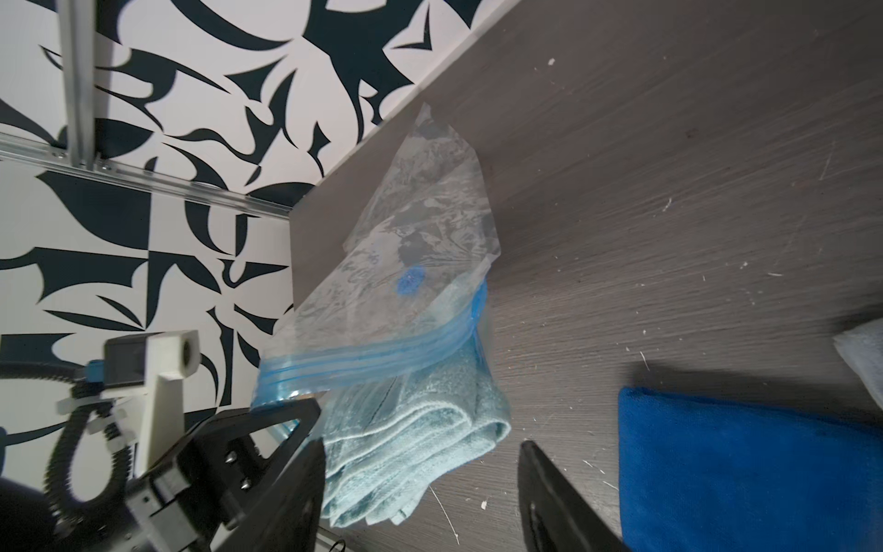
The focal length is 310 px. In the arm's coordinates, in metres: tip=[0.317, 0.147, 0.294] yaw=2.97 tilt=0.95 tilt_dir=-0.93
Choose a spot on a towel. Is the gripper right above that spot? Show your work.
Towel: at (419, 431)
Spot straight below the gripper: (645, 368)
Offset right in the picture ≈ -0.069 m
Offset up in the picture ≈ -0.020 m
Picture right, in the arm's axes = (cos(yaw), sin(yaw)) = (cos(2.97), sin(2.97)) = (-0.985, 0.171)
Picture up, in the arm's axes = (-sin(yaw), cos(yaw)) = (-0.171, -0.985)
Move = offset right × picture right + offset up × picture up = -0.069 × (-0.985, 0.171) + (-0.020) × (-0.171, -0.985) = (0.071, 0.008) m
New position = tip + move = (0.317, 0.147) + (0.071, 0.008) = (0.388, 0.155) m
Distance to move = √(0.071² + 0.008²) = 0.071 m
Lined up (within 0.02 m)? 0.071 ≥ 0.02, so no
